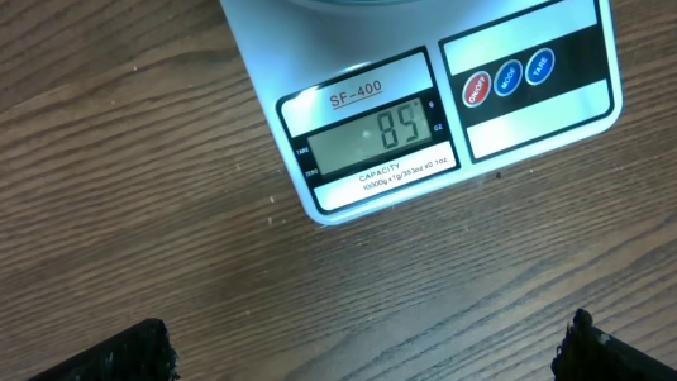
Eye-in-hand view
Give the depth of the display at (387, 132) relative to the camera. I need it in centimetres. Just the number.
18.1
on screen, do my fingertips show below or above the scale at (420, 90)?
below
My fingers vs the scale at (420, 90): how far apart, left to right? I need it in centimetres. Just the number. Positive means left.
-2.1
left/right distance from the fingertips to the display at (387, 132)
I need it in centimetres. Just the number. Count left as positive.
-0.7
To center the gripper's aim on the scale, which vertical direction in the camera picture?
up
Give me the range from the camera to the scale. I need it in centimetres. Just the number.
17.7
